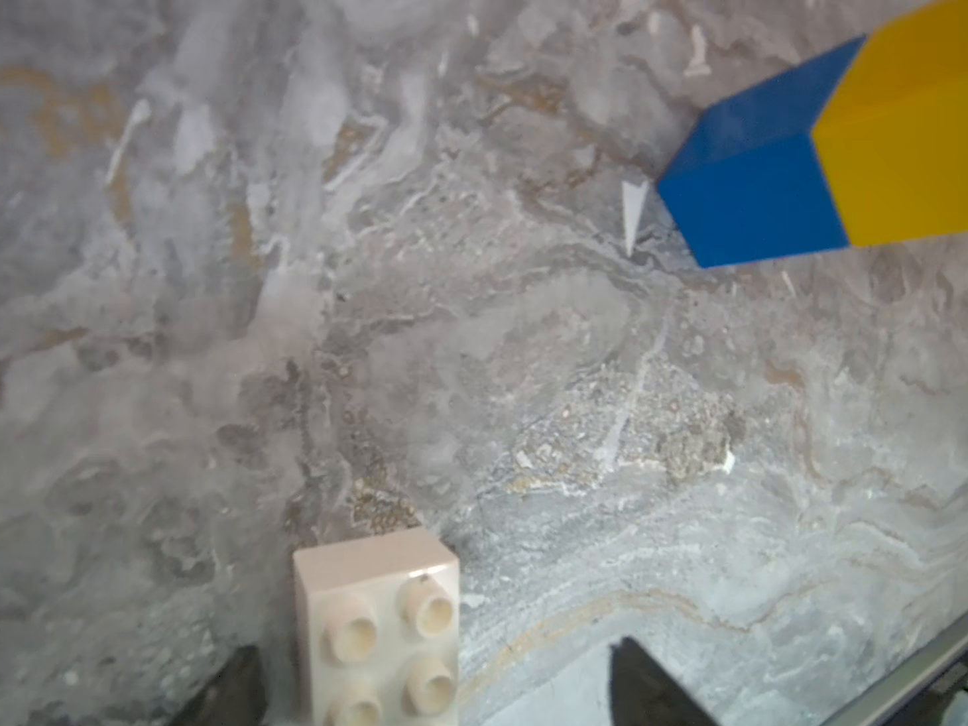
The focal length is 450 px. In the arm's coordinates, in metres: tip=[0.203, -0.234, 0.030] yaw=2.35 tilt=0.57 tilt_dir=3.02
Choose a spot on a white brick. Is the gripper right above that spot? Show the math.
White brick: pixel (380, 660)
Spot straight below the gripper: (436, 658)
Error right in the picture ≈ -0.011 m
Error up in the picture ≈ 0.001 m
Picture right, in the arm's axes = (cos(yaw), sin(yaw)) = (cos(2.35), sin(2.35)) = (-0.703, 0.711)
Picture up, in the arm's axes = (-sin(yaw), cos(yaw)) = (-0.711, -0.703)
Move = error right · picture right + error up · picture up = -0.011 · (-0.703, 0.711) + 0.001 · (-0.711, -0.703) = (0.007, -0.009) m
Target = tip + move = (0.203, -0.234) + (0.007, -0.009) = (0.210, -0.243) m
Distance to move = √(0.007² + (-0.009)²) = 0.011 m
Lined up (within 0.02 m)? 0.011 < 0.02, so yes
